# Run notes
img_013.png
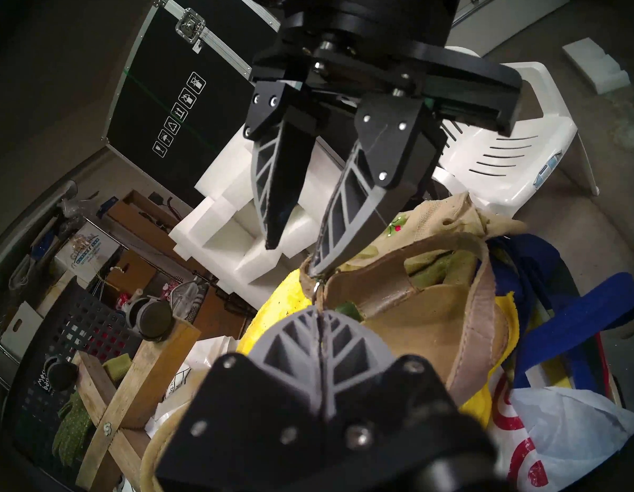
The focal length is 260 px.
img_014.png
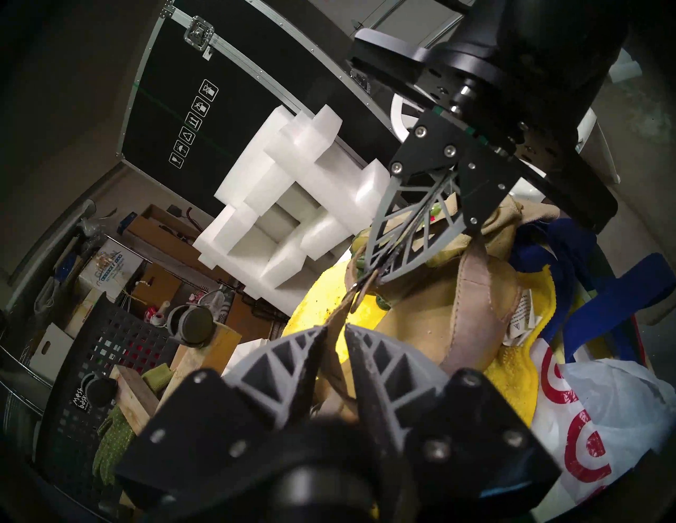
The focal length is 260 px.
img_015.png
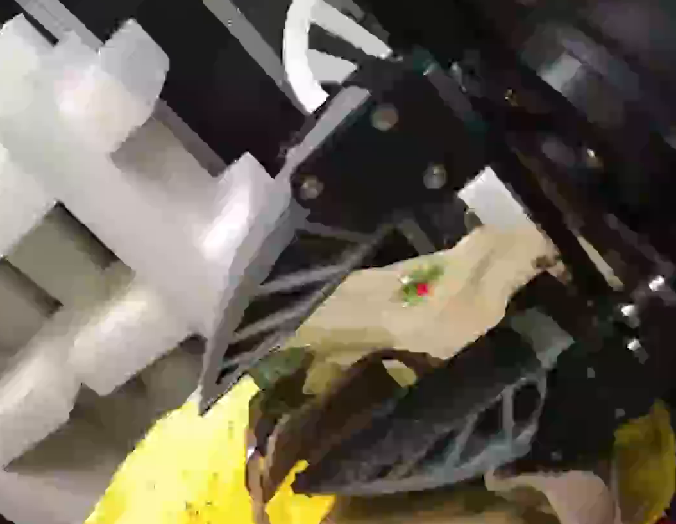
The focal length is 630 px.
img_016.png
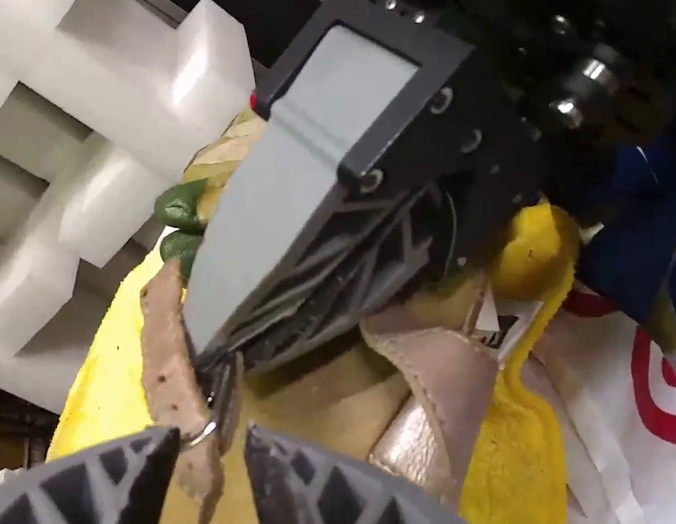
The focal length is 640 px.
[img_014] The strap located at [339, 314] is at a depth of 13 cm.
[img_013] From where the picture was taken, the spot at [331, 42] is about 8 cm away.
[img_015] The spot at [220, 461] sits 28 cm from the camera.
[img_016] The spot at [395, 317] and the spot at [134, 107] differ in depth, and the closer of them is the spot at [395, 317].
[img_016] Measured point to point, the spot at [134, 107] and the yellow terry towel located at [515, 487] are 73 cm apart.
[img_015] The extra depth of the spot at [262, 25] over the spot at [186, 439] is 77 cm.
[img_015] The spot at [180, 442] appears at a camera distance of 33 cm.
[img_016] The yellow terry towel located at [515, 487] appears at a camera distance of 19 cm.
